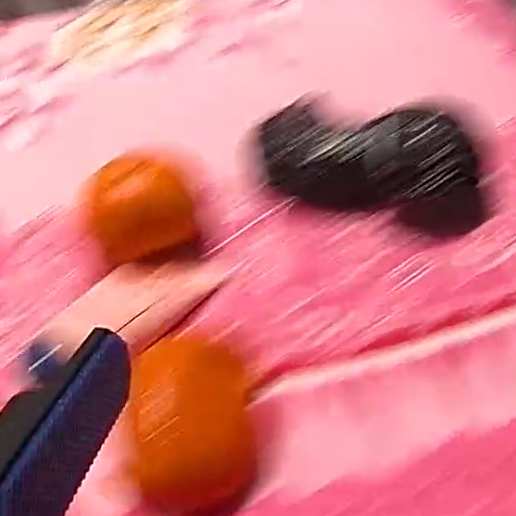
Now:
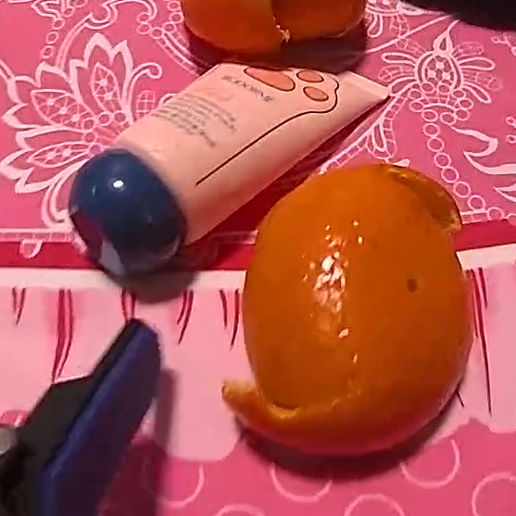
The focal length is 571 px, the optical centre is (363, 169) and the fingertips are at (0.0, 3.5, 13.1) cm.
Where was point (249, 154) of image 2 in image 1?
[125, 333]
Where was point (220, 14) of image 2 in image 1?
[105, 240]
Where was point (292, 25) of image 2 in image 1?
[151, 242]
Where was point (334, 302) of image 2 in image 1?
[160, 422]
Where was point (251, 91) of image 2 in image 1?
[124, 291]
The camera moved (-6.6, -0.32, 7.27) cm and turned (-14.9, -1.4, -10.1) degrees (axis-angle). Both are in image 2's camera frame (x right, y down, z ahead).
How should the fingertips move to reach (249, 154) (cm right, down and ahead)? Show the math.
Match in image 1: (125, 333)
Lens distortion: too large to triangulate
Depth ≈ 14.6 cm
Right of the camera = (x - centre x) · depth / focal length = (249 - 363) · 14.6 / 571 = -2.9 cm
Down from the camera = (y - centre y) · depth / focal length = (154 - 169) · 14.6 / 571 = -0.4 cm
Offset = (right, down, depth) - fingertips = (-2.9, -0.4, 14.6) - (0.0, 3.5, 13.1) = (-2.9, -3.9, 1.5) cm
Would the fingertips close on that exact spot? no
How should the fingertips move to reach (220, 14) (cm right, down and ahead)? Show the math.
Match in image 1: (105, 240)
Lens distortion: too large to triangulate
Depth ≈ 16.6 cm
Right of the camera ≈ -4.4 cm
Down from the camera ≈ -4.7 cm
Offset = (right, down, depth) - fingertips = (-4.4, -4.7, 16.6) - (0.0, 3.5, 13.1) = (-4.4, -8.2, 3.5) cm
Would the fingertips close on that exact spot? no
